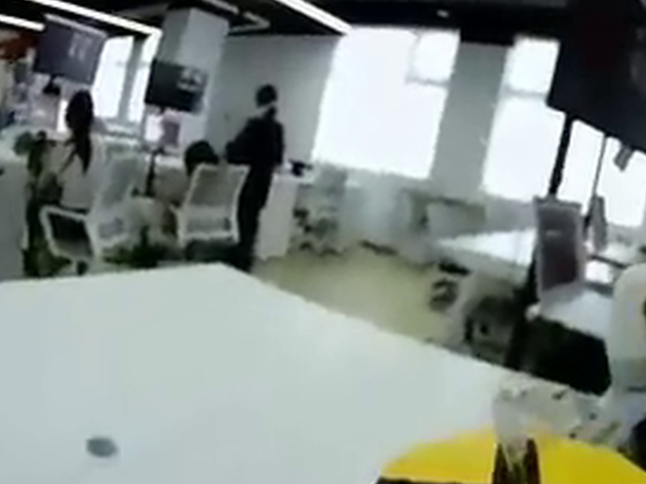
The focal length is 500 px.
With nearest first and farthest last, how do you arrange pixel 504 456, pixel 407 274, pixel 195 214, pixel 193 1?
pixel 504 456, pixel 195 214, pixel 407 274, pixel 193 1

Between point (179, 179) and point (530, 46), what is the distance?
3541mm

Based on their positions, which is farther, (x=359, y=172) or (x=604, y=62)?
(x=359, y=172)

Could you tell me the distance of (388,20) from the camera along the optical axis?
5.29 meters

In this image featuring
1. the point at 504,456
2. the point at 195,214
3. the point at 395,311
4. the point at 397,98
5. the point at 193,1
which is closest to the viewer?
the point at 504,456

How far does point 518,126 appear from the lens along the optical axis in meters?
4.43

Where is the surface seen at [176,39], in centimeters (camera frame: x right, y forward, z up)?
(-203.8, 588.8, 240.7)

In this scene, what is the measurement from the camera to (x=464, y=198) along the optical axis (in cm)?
472.1

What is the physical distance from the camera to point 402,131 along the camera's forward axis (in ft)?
16.88

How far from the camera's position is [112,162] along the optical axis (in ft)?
8.39

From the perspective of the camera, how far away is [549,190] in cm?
103.7

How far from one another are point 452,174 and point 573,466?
4.93 metres

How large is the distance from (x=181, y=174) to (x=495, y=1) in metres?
2.90

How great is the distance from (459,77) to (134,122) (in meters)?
4.03

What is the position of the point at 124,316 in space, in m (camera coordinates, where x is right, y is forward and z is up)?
(-0.395, 0.915, -0.144)

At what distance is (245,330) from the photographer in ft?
3.16

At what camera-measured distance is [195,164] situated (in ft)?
9.96

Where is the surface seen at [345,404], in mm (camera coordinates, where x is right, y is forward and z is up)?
(21, 736, -242)

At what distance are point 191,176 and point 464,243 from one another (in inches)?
66.84

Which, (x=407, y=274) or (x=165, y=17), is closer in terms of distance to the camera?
(x=407, y=274)

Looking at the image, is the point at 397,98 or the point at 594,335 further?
the point at 397,98

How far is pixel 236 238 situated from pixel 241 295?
231.3cm

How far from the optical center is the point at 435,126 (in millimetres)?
4931
